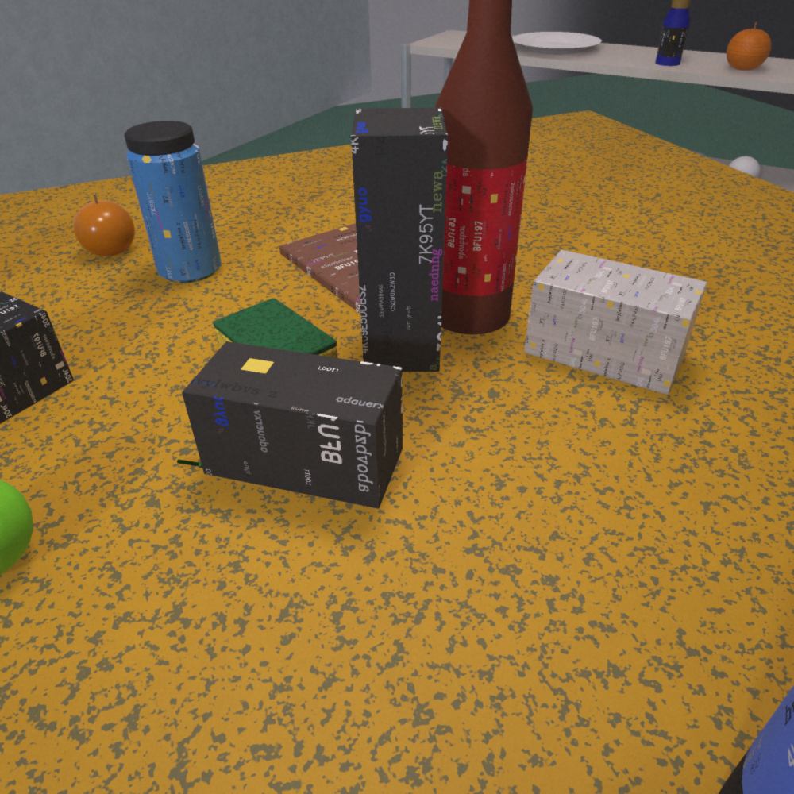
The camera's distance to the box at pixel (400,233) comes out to 0.471 meters.
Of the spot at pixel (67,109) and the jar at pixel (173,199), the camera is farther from the spot at pixel (67,109).
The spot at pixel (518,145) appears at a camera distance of 0.498 meters.
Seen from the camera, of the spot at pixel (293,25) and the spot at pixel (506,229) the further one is the spot at pixel (293,25).
